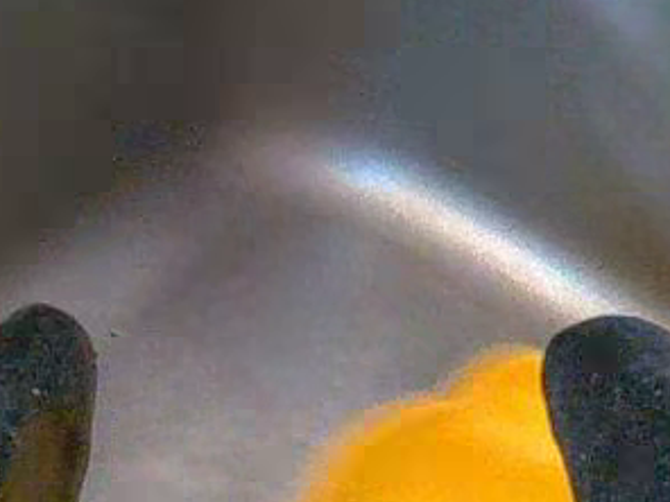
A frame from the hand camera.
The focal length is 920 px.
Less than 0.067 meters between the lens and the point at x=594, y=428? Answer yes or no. No
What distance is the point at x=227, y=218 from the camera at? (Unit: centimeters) About 32.5 centimeters from the camera.
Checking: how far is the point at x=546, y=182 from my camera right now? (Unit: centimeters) I'd say 31.3 centimeters.
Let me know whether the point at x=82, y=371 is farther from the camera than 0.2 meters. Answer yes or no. No
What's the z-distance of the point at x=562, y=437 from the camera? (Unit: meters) 0.096 meters from the camera.
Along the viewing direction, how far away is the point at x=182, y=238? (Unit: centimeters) About 31.7 centimeters.
